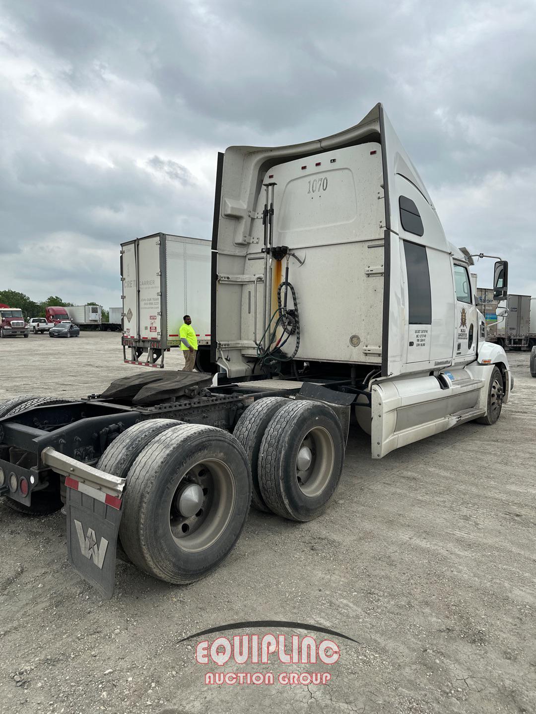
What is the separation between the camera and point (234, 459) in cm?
340

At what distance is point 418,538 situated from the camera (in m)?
3.88

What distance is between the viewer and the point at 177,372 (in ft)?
16.1

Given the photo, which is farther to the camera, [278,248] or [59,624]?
[278,248]

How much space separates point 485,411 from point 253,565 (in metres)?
5.40

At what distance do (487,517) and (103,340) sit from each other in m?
37.9

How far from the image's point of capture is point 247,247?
6414mm

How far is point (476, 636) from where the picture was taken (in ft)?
8.75

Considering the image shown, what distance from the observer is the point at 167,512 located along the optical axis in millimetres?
2910

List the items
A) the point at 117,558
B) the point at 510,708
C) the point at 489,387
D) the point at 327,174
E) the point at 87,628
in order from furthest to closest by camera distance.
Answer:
the point at 489,387
the point at 327,174
the point at 117,558
the point at 87,628
the point at 510,708

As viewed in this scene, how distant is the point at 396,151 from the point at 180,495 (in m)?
4.13

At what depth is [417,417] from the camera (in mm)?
5734

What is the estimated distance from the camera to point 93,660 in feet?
8.06

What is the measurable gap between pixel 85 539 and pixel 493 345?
7.44 metres

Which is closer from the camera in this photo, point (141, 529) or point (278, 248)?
point (141, 529)

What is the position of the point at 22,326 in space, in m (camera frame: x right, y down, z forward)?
(-21.12, -2.63, 42.75)

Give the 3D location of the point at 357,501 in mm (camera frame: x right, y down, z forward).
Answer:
(845, 1360, 4688)

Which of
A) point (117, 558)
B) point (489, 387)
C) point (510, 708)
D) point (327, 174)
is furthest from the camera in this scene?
point (489, 387)

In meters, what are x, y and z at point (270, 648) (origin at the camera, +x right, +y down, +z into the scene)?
(0.01, 1.50, 2.55)

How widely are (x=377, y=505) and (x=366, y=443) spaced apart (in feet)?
7.27

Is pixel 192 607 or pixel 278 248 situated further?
pixel 278 248

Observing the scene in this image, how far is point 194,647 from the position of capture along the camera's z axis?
255 cm

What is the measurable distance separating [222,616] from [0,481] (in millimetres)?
1880
